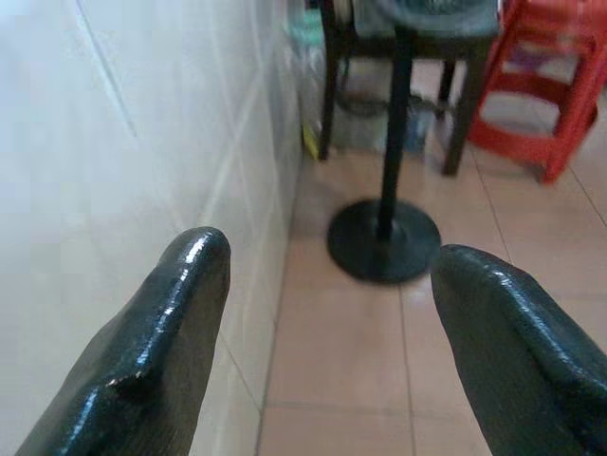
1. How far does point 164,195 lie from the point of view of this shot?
11.0 inches
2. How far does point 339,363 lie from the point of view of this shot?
30.9 inches
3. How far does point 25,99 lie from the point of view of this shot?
6.1 inches
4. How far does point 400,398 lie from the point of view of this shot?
29.2 inches
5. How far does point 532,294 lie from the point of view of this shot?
2.8 inches
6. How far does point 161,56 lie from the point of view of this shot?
10.3 inches
